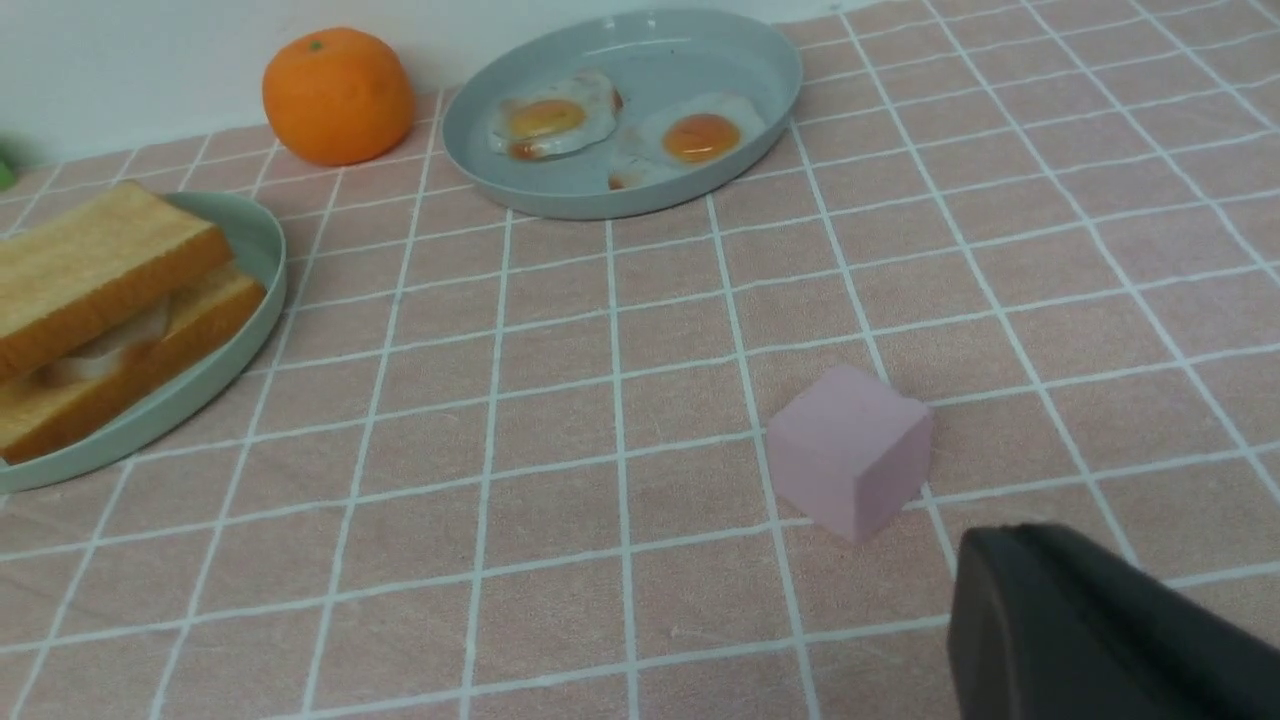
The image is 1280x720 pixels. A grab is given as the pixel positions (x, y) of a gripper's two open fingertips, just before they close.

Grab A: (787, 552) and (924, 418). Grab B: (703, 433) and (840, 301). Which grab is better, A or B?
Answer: A

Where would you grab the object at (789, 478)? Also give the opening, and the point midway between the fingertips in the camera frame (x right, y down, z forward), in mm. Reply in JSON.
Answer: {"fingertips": [[756, 418], [959, 545]], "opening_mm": 78, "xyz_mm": [59, 31, 281]}

